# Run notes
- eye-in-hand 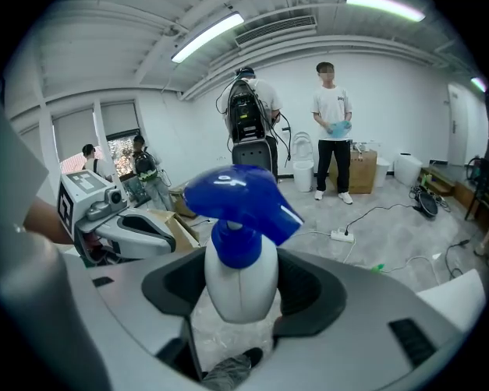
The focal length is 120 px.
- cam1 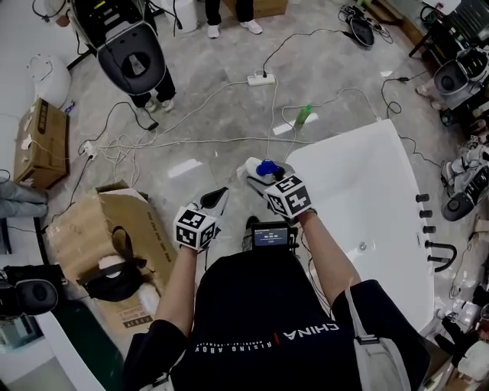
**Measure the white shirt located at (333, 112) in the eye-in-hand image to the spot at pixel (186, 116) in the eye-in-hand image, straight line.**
3.09 m.

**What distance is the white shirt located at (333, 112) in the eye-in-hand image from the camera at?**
1.01 m.

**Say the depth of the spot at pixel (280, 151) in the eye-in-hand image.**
2.38 m.

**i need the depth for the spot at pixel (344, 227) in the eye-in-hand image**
1.02 m.

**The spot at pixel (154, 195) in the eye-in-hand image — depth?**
1.82 m.

